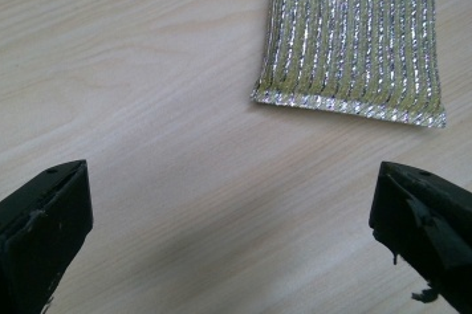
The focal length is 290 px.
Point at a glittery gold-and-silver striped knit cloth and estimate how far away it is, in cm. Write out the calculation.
Pixel: (349, 65)
Edges: (264, 61), (435, 61)
Size in pixels = 435 - 264 = 171 px
Real size: about 9.4 cm
Depth = focal length * real size / size in pixels = 290 * 9.4 / 171 = 15.9 cm
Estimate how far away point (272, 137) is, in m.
0.15
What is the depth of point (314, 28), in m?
0.16
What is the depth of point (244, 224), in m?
0.14
